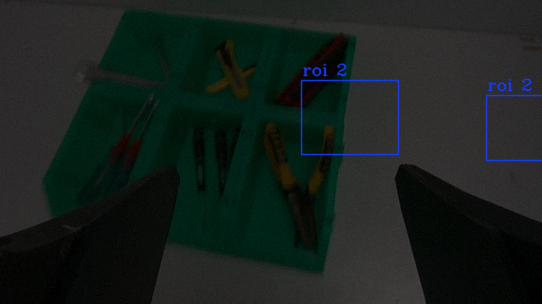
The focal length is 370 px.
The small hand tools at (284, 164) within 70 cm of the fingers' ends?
Yep.

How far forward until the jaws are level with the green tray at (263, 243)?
9.7 cm.

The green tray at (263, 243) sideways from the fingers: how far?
Left: 3.0 cm.

